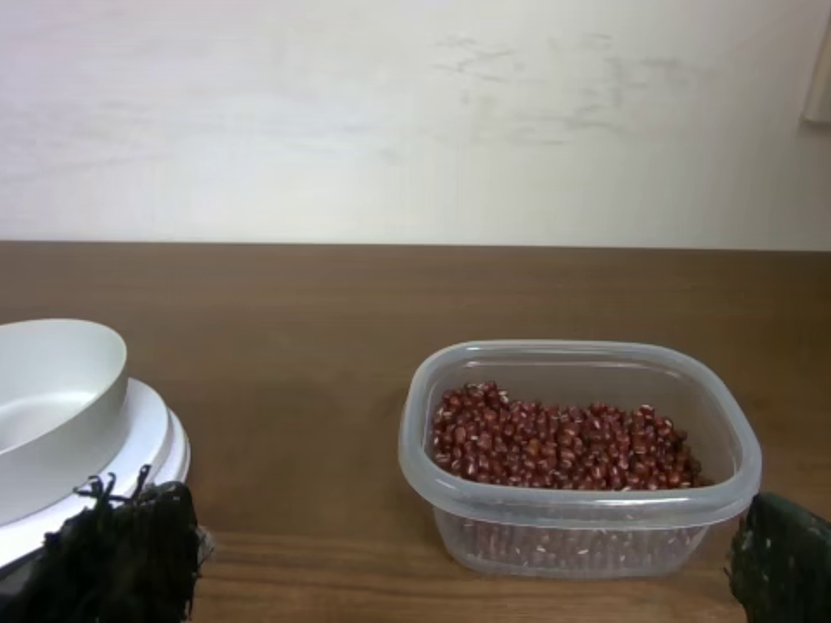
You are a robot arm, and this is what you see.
Suppose the container seen at x=542, y=533 gets nudged to the right in the picture; would it end up more centred?
Answer:
no
For a narrow frame that holds only half the photo, left or right, which half should go in so the bowl seen at x=26, y=379 is included?
Answer:
left
To push the container seen at x=542, y=533 off the nearer of the photo's left and right edges, which side of it do I poke, right or left?
Answer:
left
If the bowl seen at x=26, y=379 is the target, which direction of camera turn would correct the aim, right or left?
Answer:
left
